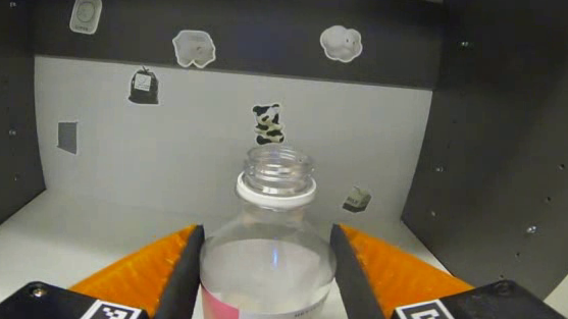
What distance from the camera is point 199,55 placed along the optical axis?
30.8 cm

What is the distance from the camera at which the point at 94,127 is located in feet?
1.081

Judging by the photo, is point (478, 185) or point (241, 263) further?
point (478, 185)

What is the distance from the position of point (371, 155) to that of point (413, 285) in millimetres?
292

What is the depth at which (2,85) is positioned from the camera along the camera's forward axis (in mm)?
237

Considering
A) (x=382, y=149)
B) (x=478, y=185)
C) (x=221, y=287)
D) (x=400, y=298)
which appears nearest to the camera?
(x=400, y=298)

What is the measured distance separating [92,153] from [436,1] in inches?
18.12

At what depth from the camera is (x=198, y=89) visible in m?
0.324

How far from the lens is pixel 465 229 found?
0.952ft

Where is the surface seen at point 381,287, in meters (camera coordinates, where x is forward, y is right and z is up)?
(0.104, 0.034, -0.053)

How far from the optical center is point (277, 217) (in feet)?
0.372

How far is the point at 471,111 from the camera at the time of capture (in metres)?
0.291

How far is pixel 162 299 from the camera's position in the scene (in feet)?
0.311

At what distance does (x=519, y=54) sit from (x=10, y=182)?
534 millimetres

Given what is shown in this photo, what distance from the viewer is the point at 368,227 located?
0.415 meters

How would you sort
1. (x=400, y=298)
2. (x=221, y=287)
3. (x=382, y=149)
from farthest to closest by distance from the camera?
(x=382, y=149) > (x=221, y=287) > (x=400, y=298)

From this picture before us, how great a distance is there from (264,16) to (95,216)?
33.5cm

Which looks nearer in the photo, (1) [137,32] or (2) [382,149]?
(1) [137,32]

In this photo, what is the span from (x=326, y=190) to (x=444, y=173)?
0.140 meters

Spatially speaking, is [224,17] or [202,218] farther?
[202,218]

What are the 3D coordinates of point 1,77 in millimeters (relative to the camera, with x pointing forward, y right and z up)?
(232, -290, 73)

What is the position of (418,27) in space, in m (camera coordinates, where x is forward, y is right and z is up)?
(0.321, 0.158, 0.163)

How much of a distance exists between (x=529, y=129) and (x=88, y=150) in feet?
1.477
